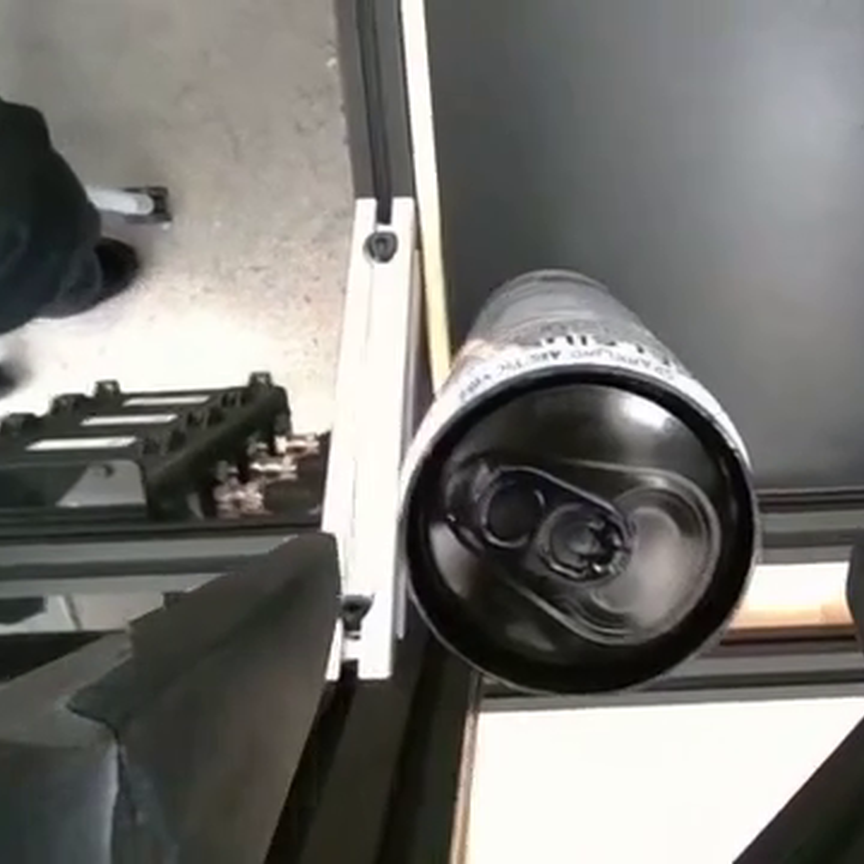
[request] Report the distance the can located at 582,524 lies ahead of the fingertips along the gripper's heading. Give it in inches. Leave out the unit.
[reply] 0.2
